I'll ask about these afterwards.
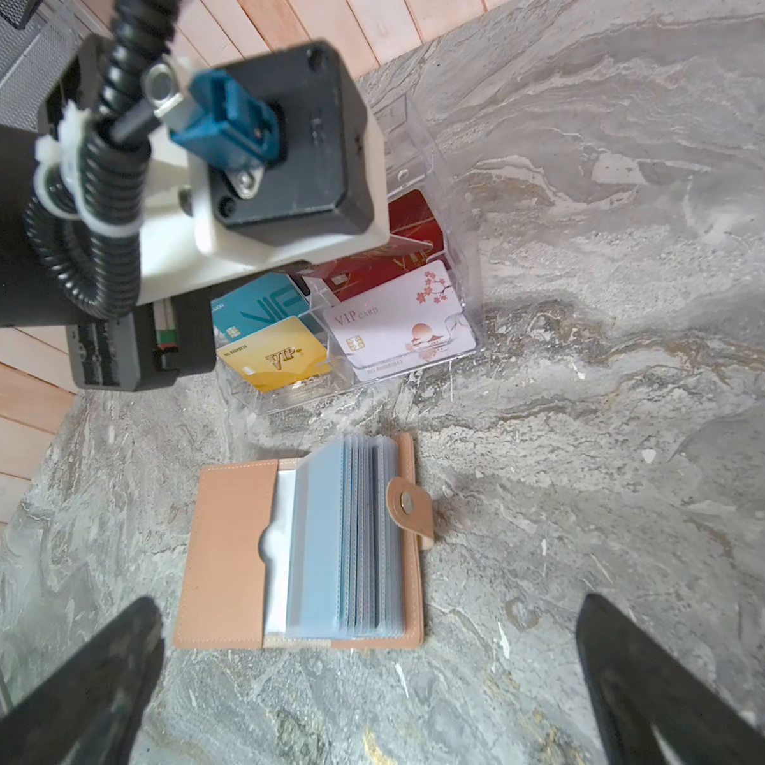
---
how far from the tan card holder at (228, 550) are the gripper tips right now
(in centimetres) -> 20.8 cm.
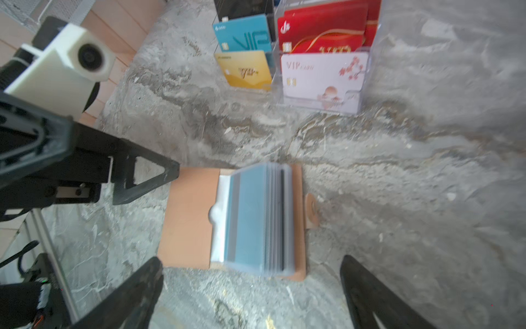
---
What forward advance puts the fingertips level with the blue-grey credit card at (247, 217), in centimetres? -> 7.8 cm.
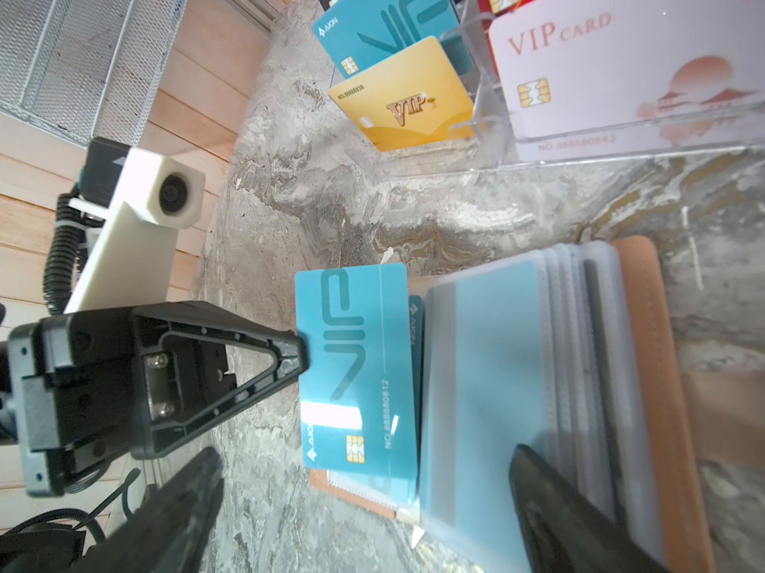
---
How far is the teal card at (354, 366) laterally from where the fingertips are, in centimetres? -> Left 0.3 cm.
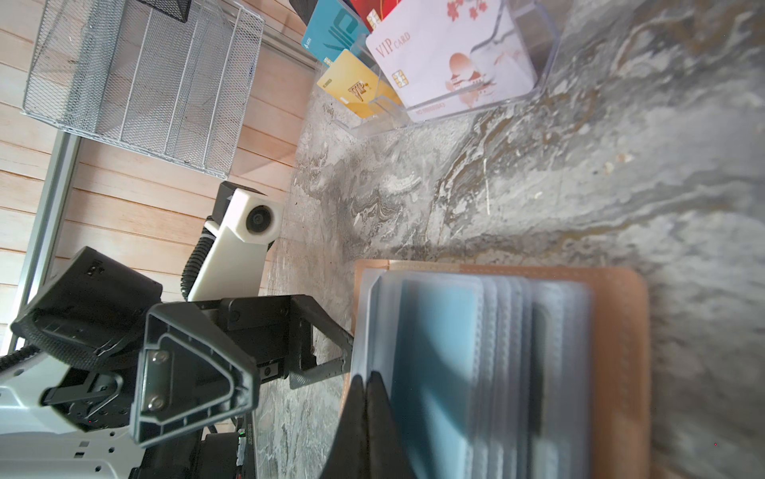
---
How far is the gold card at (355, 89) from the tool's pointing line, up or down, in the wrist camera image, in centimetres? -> Up 8.9 cm.
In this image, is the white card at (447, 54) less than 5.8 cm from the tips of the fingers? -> Nope.
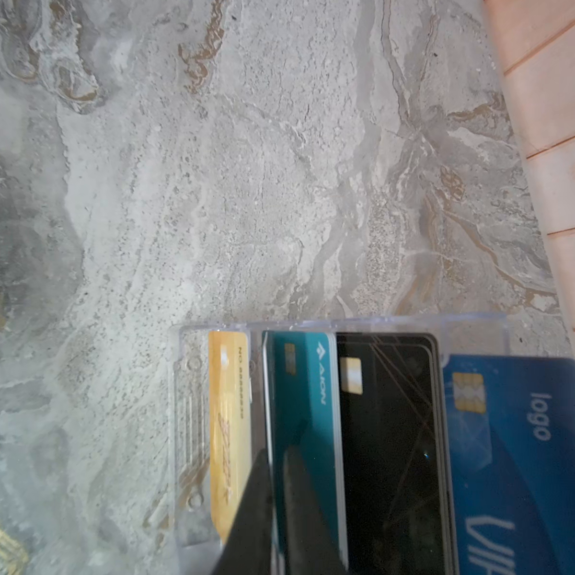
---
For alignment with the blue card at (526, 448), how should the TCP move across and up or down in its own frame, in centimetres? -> Right 7.2 cm, up 0.7 cm.
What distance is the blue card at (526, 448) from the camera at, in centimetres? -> 9.1 cm.
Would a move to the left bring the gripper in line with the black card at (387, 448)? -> Nope.
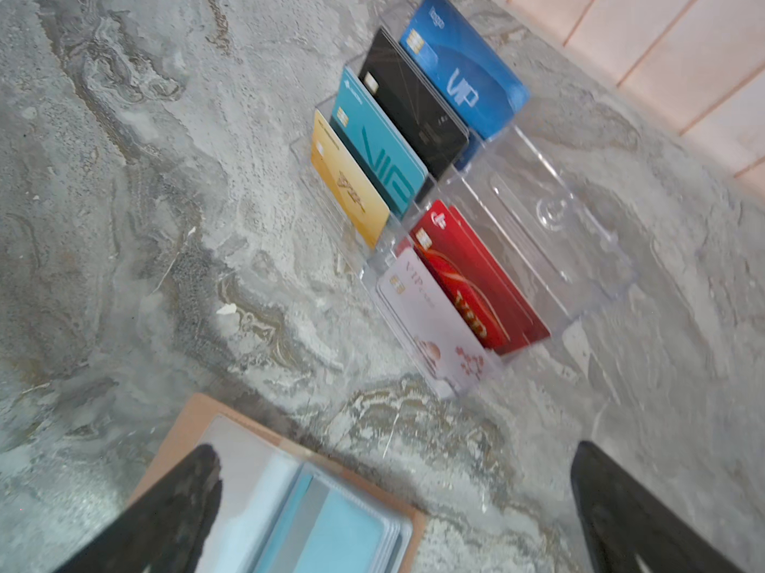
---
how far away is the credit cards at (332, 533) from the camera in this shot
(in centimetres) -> 19.6 cm.
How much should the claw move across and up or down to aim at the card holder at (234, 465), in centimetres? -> Left 8.8 cm, down 10.6 cm.
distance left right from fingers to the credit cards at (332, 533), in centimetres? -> Left 3.1 cm.
